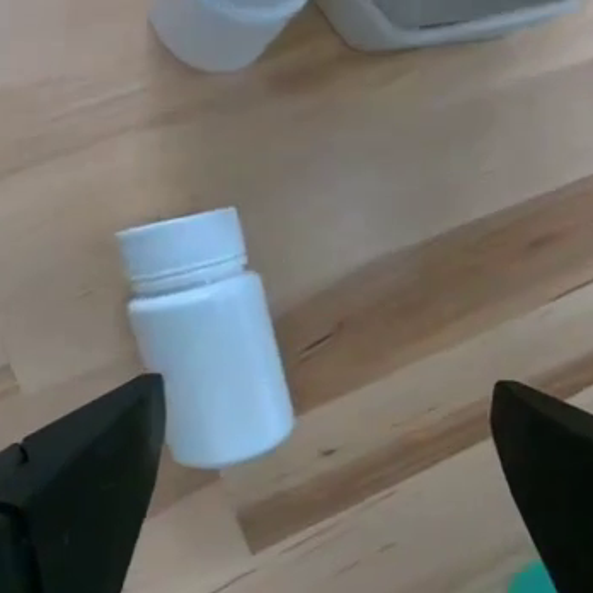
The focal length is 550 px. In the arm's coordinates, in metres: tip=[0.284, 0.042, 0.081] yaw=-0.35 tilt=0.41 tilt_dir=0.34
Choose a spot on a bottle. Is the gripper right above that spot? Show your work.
Bottle: pixel (198, 307)
Going straight down, the gripper lands at: (265, 362)
Gap right in the image ≈ -0.019 m
Gap up in the image ≈ 0.017 m
Image right, in the arm's axes = (cos(yaw), sin(yaw)) = (cos(-0.35), sin(-0.35)) = (0.939, -0.343)
Image up, in the arm's axes = (-sin(yaw), cos(yaw)) = (0.343, 0.939)
Move = gap right · image right + gap up · image up = -0.019 · (0.939, -0.343) + 0.017 · (0.343, 0.939) = (-0.012, 0.022) m
Target = tip + move = (0.284, 0.042) + (-0.012, 0.022) = (0.272, 0.064) m
Length of the move = √((-0.012)² + 0.022²) = 0.025 m
Lined up (within 0.02 m)? 0.025 ≥ 0.02, so no
